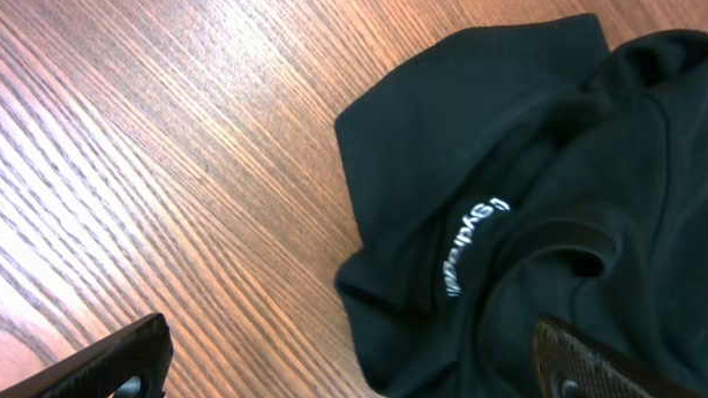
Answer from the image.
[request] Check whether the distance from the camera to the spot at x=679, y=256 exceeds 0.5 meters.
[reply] Nope.
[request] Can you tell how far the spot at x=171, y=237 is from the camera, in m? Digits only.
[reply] 0.194
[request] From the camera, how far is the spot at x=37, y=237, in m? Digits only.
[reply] 0.186
